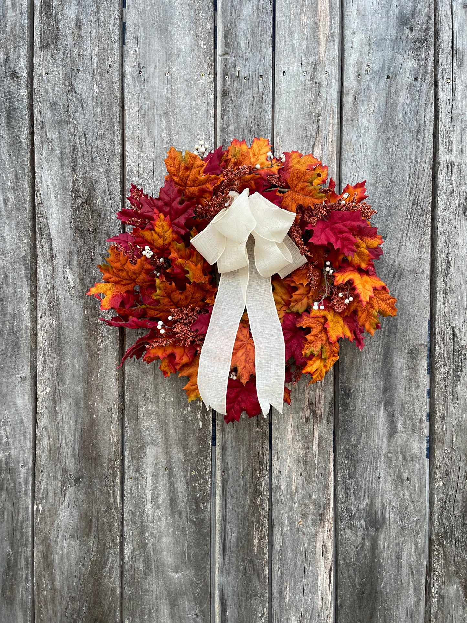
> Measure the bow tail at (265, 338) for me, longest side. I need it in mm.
approx. 349 millimetres
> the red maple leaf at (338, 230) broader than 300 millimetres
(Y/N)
N
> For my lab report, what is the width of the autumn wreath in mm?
approx. 545 millimetres
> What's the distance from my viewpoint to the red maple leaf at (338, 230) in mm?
approx. 881 millimetres
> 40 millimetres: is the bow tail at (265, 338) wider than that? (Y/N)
Y
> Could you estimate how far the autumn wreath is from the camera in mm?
approx. 923 millimetres
